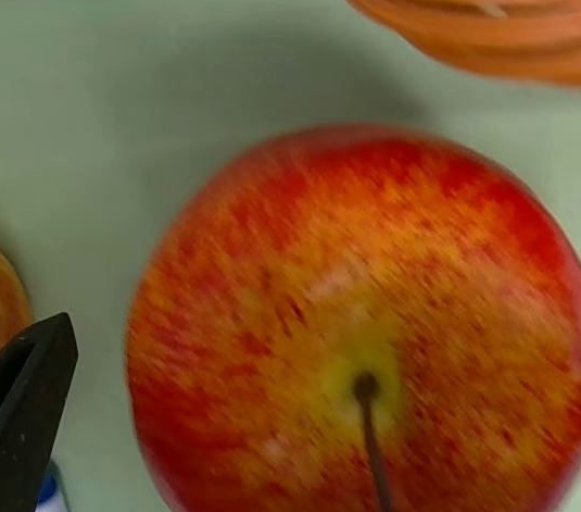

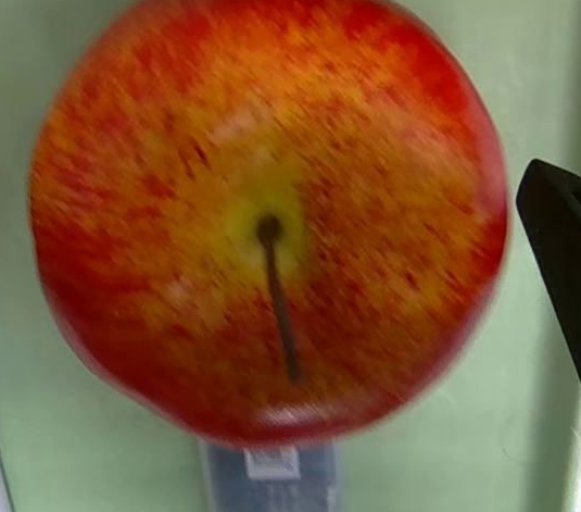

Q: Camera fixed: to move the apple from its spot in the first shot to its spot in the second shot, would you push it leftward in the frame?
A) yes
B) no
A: A
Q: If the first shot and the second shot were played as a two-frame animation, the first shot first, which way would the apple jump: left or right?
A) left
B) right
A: A
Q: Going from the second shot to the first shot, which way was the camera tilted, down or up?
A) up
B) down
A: A
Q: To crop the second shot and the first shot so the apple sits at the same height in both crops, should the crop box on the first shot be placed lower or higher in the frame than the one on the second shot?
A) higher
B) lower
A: B
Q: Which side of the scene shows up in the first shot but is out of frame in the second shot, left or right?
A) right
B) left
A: B
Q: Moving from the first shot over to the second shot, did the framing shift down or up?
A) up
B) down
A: B
